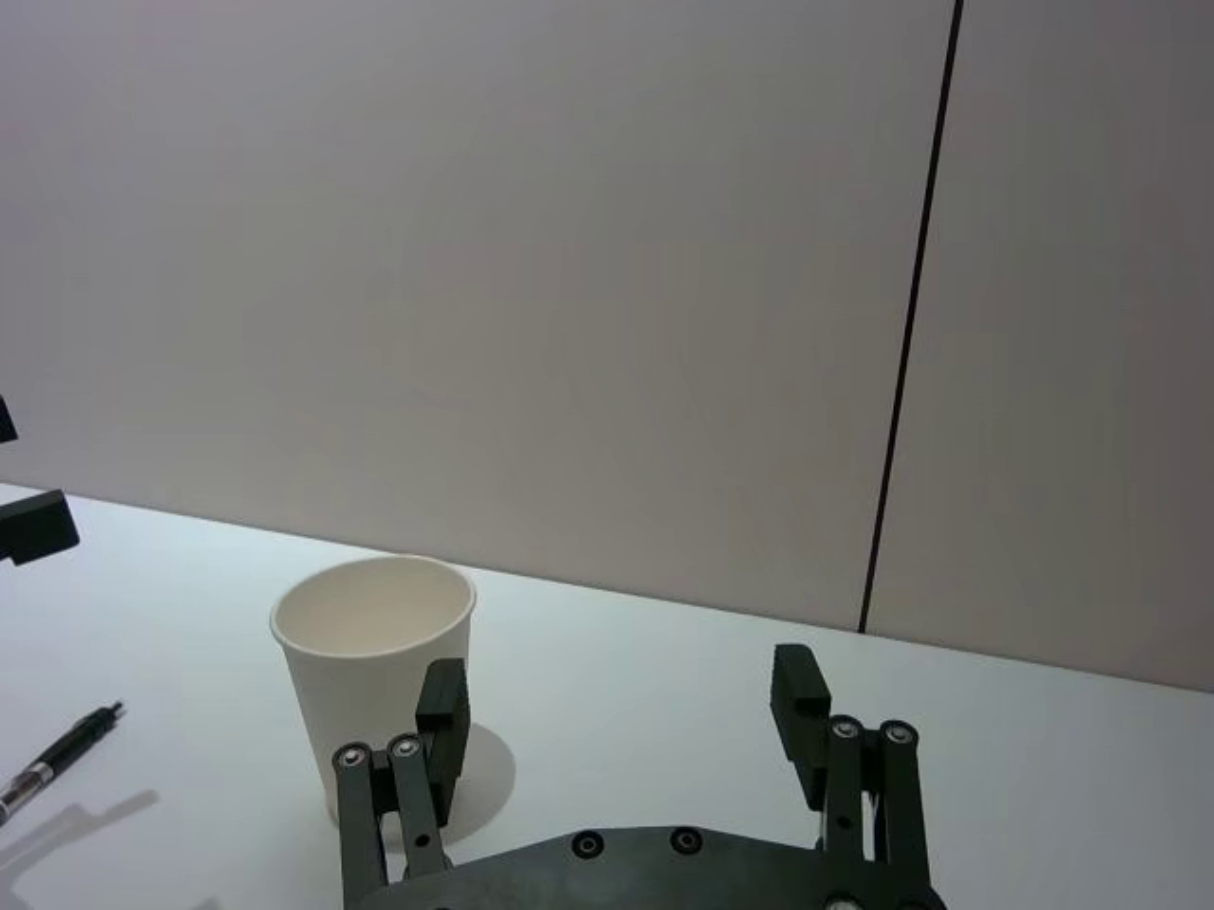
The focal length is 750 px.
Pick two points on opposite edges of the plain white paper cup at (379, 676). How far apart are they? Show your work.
Real size ≈ 7.4 cm
Opposite edges: (298, 703), (466, 649)
Size in pixels = sqrt((466 - 298)^2 + (703 - 649)^2) = 176 px
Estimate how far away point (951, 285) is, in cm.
42.4
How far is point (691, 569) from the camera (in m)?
0.541
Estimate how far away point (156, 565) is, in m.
0.582
